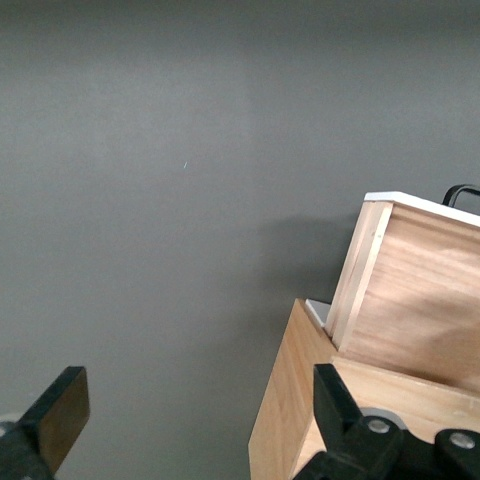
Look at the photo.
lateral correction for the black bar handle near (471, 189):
right
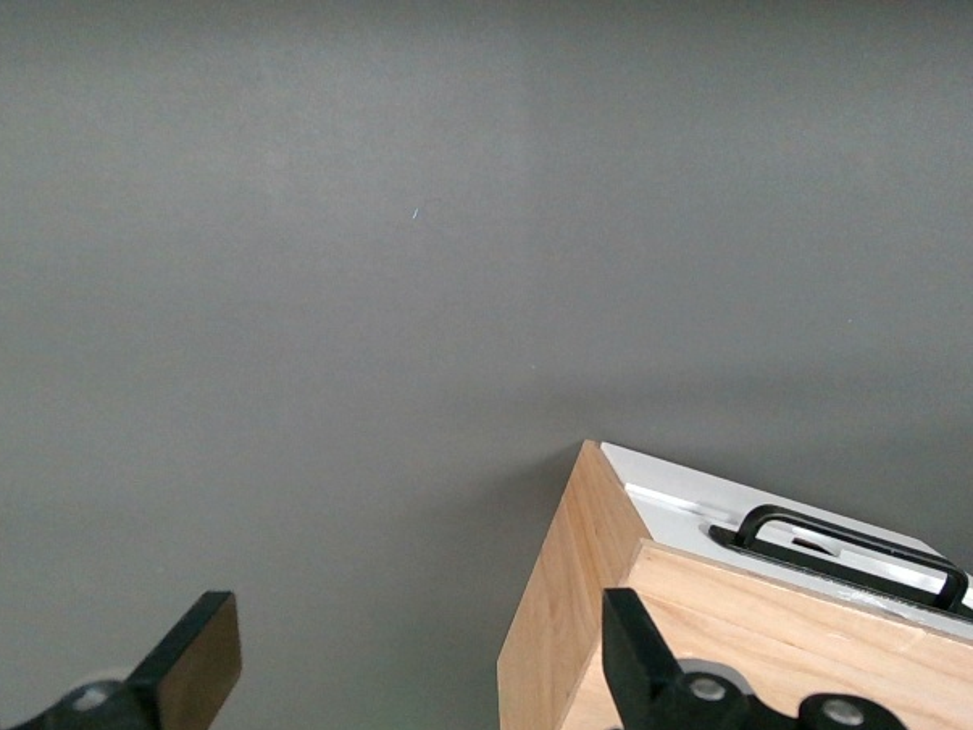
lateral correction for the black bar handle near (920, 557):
right
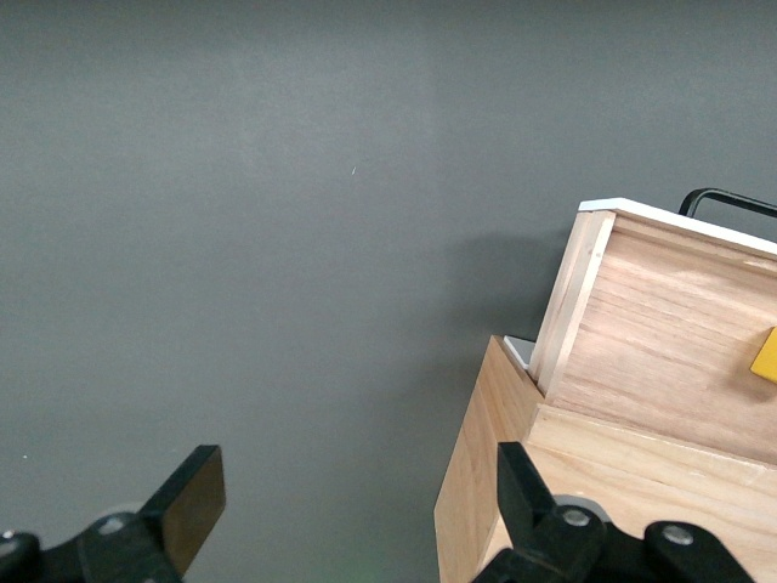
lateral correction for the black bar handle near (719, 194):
right
